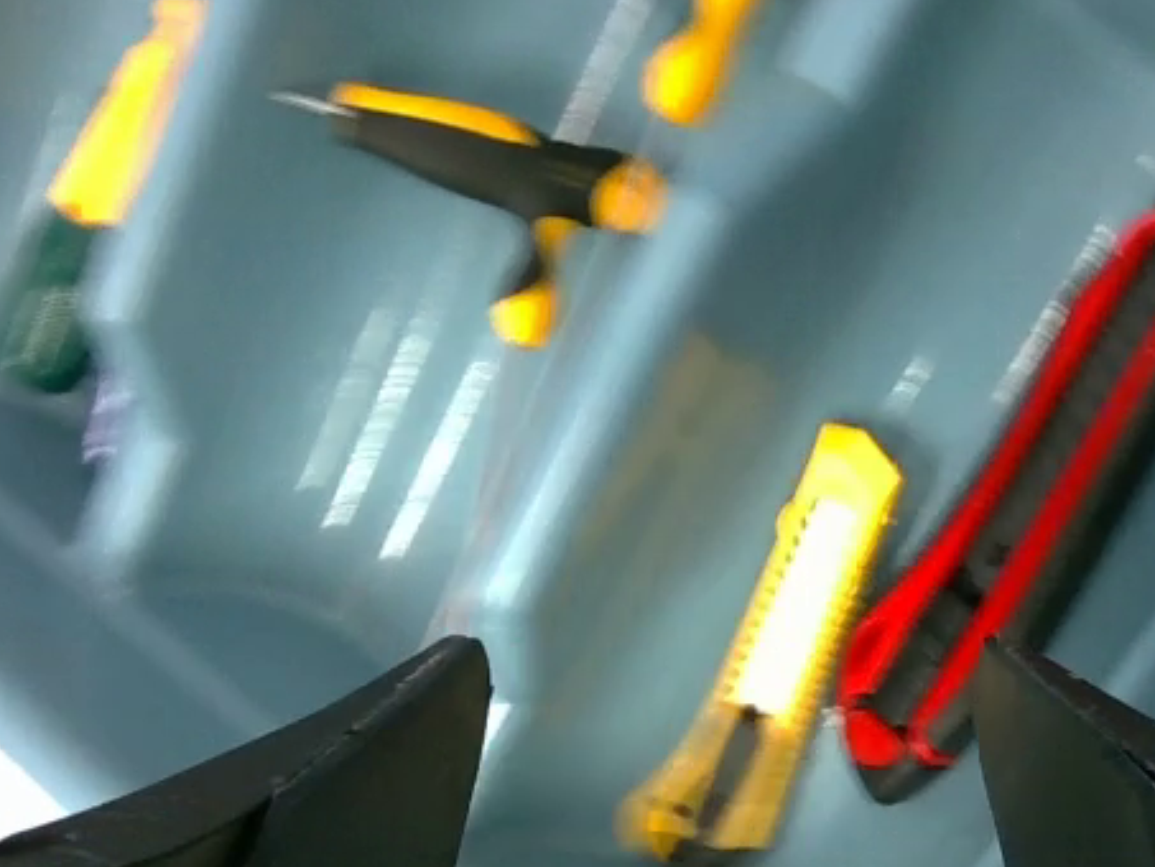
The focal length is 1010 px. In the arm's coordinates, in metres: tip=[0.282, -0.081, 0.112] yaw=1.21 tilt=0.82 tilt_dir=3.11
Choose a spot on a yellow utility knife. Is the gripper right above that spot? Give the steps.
Yellow utility knife: pixel (771, 638)
Going straight down, the gripper lands at: (865, 575)
Gap right in the image: about -0.024 m
Gap up in the image: about -0.016 m
Image right, in the arm's axes = (cos(yaw), sin(yaw)) = (cos(1.21), sin(1.21)) = (0.353, 0.936)
Image up, in the arm's axes = (-sin(yaw), cos(yaw)) = (-0.936, 0.353)
Move = gap right * image right + gap up * image up = -0.024 * (0.353, 0.936) + (-0.016) * (-0.936, 0.353) = (0.007, -0.028) m
Goal = tip + move = (0.282, -0.081) + (0.007, -0.028) = (0.289, -0.109) m
Distance to move = sqrt(0.007^2 + (-0.028)^2) = 0.029 m
Lined up (within 0.02 m)? 0.029 >= 0.02, so no
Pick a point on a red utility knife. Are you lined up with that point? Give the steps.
Red utility knife: pixel (1038, 501)
Going straight down, the gripper lands at: (865, 575)
Gap right in the image: about 0.039 m
Gap up in the image: about 0.019 m
Image right, in the arm's axes = (cos(yaw), sin(yaw)) = (cos(1.21), sin(1.21)) = (0.353, 0.936)
Image up, in the arm's axes = (-sin(yaw), cos(yaw)) = (-0.936, 0.353)
Move = gap right * image right + gap up * image up = 0.039 * (0.353, 0.936) + 0.019 * (-0.936, 0.353) = (-0.004, 0.043) m
Goal = tip + move = (0.282, -0.081) + (-0.004, 0.043) = (0.278, -0.038) m
Distance to move = sqrt((-0.004)^2 + 0.043^2) = 0.043 m
Lined up (within 0.02 m)? 0.043 >= 0.02, so no
